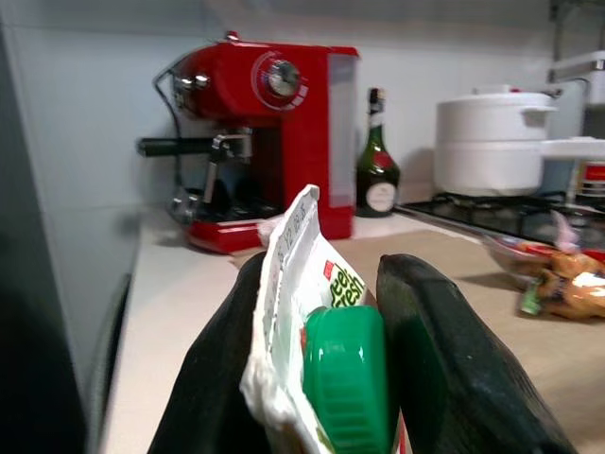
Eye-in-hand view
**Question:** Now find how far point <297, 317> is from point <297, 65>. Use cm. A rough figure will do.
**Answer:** 47 centimetres

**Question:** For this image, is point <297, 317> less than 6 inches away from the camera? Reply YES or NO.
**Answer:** YES

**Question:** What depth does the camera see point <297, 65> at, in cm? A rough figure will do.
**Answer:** 49 centimetres

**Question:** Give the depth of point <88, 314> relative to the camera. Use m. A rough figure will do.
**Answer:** 0.66 metres

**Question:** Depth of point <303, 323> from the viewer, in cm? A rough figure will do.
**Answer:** 8 centimetres

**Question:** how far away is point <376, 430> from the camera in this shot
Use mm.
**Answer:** 63 millimetres

